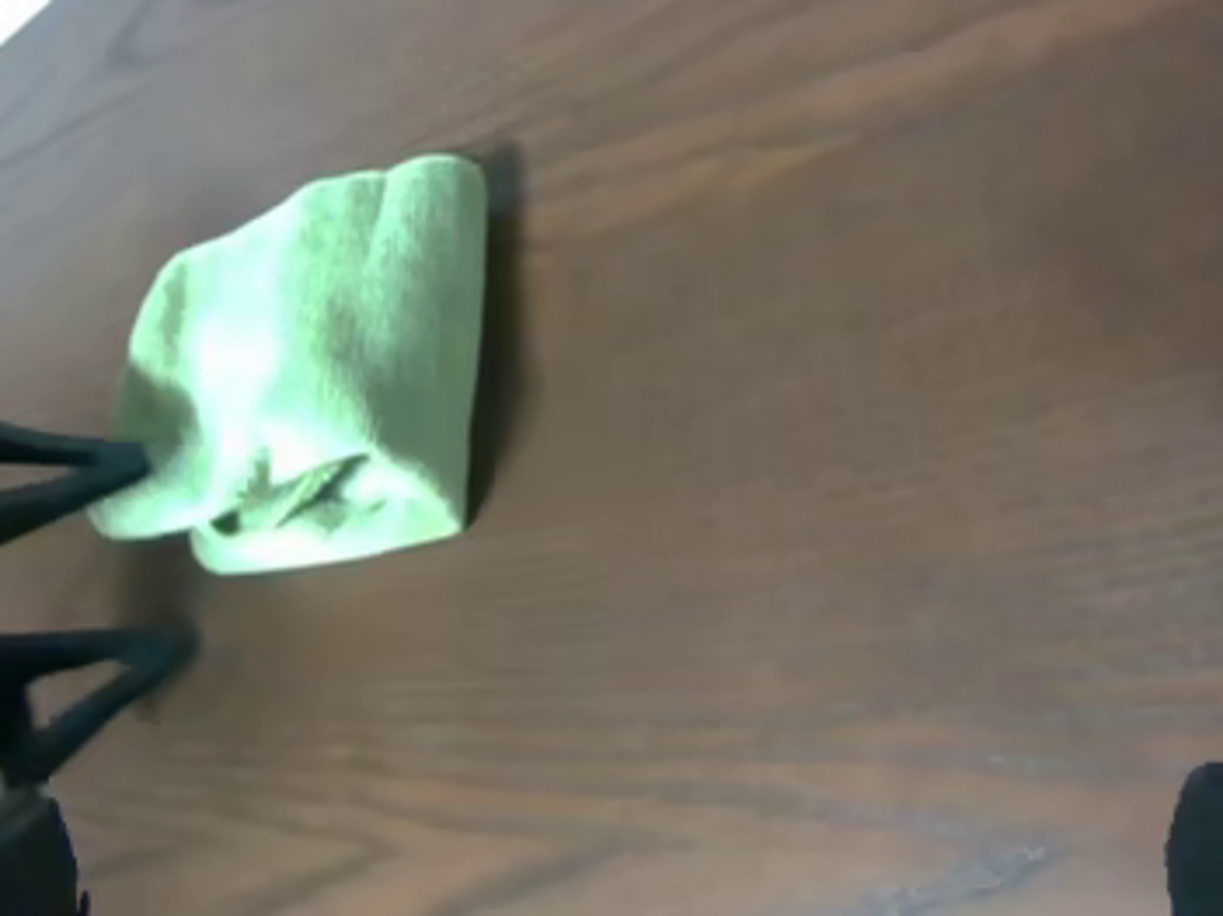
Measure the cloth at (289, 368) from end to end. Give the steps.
Actual size ≈ 12.8 cm
Opposite edges: (274, 570), (304, 188)
Size in the image = √((304 - 274)² + (570 - 188)²) = 383 px
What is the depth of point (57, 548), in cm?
51.5
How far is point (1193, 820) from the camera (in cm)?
9.1
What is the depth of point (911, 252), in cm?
27.9
